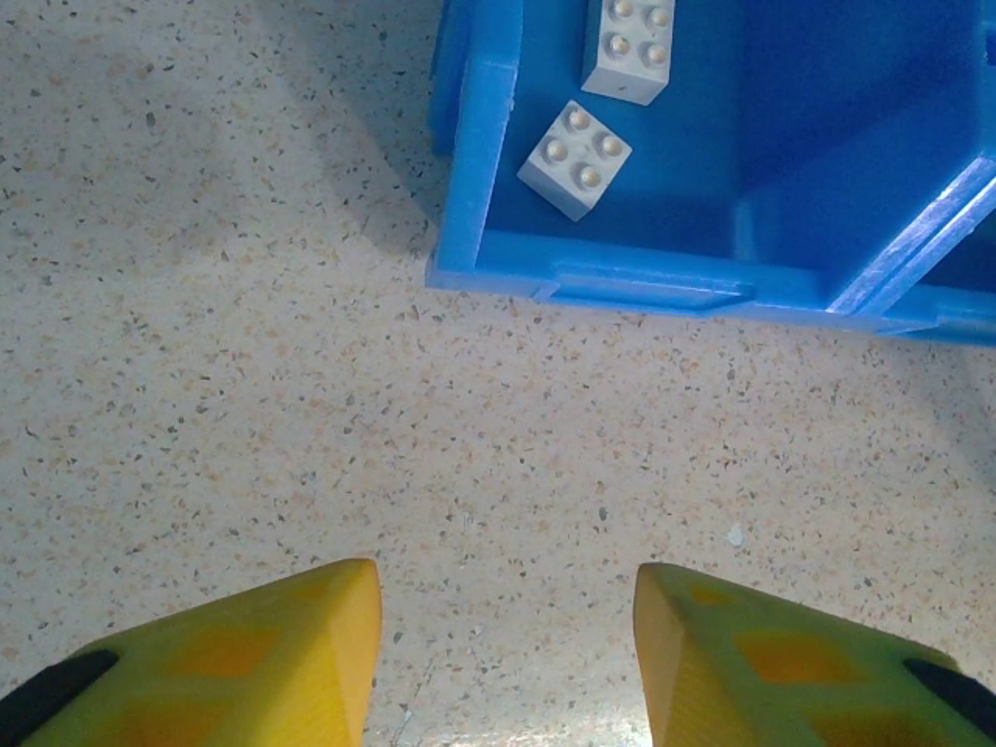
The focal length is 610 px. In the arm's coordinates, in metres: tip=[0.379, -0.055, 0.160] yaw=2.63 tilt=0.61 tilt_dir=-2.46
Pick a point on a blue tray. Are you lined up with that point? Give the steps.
Blue tray: pixel (806, 179)
Where the gripper would land if it went straight down: (413, 494)
Offset right in the picture ≈ 0.141 m
Offset up in the picture ≈ 0.119 m
Picture right, in the arm's axes = (cos(yaw), sin(yaw)) = (cos(2.63), sin(2.63)) = (-0.872, 0.490)
Picture up, in the arm's axes = (-sin(yaw), cos(yaw)) = (-0.490, -0.872)
Move = offset right × picture right + offset up × picture up = 0.141 × (-0.872, 0.490) + 0.119 × (-0.490, -0.872) = (-0.181, -0.035) m
Goal = tip + move = (0.379, -0.055) + (-0.181, -0.035) = (0.198, -0.090) m
Length of the move = √((-0.181)² + (-0.035)²) = 0.184 m
Lined up (within 0.02 m)? 0.184 ≥ 0.02, so no
